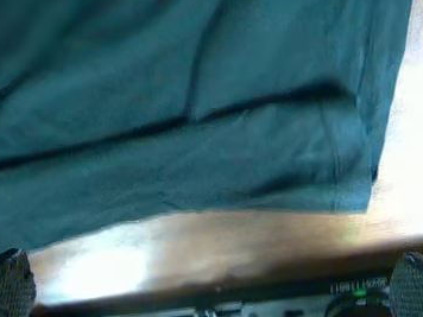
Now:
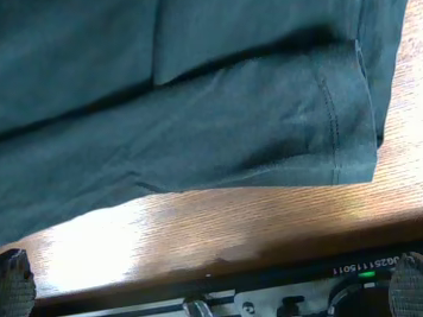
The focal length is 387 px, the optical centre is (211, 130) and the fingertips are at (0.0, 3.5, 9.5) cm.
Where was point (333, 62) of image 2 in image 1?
[338, 110]
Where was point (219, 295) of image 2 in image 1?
[227, 307]
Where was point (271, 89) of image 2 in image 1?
[286, 130]
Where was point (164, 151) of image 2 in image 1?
[191, 175]
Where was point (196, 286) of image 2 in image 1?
[207, 297]
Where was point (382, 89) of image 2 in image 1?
[377, 136]
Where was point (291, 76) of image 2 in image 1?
[304, 120]
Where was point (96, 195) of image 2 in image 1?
[124, 209]
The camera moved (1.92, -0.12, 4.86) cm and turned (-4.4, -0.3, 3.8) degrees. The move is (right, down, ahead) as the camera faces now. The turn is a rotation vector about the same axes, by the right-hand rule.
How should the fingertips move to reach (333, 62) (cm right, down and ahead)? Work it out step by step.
Same point in image 1: (338, 110)
Lens distortion: small
Without the rotation = (338, 110) rotated by (4.4, 0.3, -3.8) degrees = (339, 71)
Parallax in y = 71 − 62 = 9 px, too small to triangulate
Depth by eye ≈ 22.4 cm
Right of the camera = (x − centre x) × depth / focal length = (333 − 211) × 22.4 / 387 = 7.1 cm
Down from the camera = (y − centre y) × depth / focal length = (62 − 130) × 22.4 / 387 = -3.9 cm
From the fingertips = (right, down, depth) − fingertips = (7.1, -3.9, 22.4) − (0.0, 3.5, 9.5) = (7.1, -7.4, 12.9) cm
If I closed now, would that point be between the fingertips? no
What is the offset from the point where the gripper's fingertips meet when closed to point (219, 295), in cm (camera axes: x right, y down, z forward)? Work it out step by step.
Same point in image 1: (227, 307)
Lens distortion: small
Without the rotation = (227, 307) rotated by (4.4, 0.3, -3.8) degrees = (239, 271)
Parallax in y = 271 − 295 = -24 px
Pixels from centre = 271 − 130 = 141 px
Depth = (focal length × move down − pixels from centre × move ahead) / parallax = (387 × (-0.12) − 141 × 4.86) / (-24) = (-46.44 − 685.26) / (-24) = -731.7 / (-24) = 30.5 cm
Right of the camera = (x − centre x) × depth / focal length = (219 − 211) × 30.5 / 387 = 0.6 cm
Down from the camera = (y − centre y) × depth / focal length = (295 − 130) × 30.5 / 387 = 13.0 cm
From the fingertips = (right, down, depth) − fingertips = (0.6, 13.0, 30.5) − (0.0, 3.5, 9.5) = (0.6, 9.5, 21.0) cm
If I closed now, would that point be between the fingertips? no
